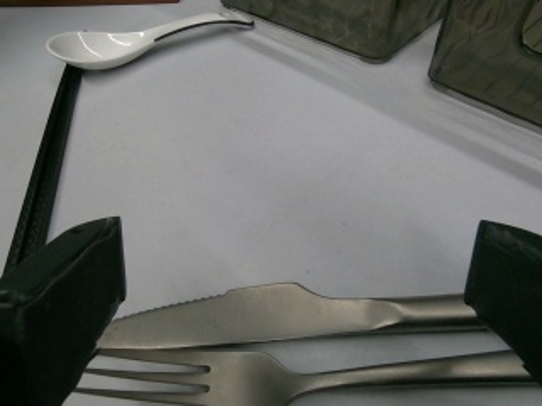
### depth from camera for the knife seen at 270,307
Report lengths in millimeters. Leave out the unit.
130

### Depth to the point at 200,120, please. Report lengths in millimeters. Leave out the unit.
199

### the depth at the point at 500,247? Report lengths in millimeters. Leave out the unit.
78

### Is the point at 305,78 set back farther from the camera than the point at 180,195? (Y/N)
Y

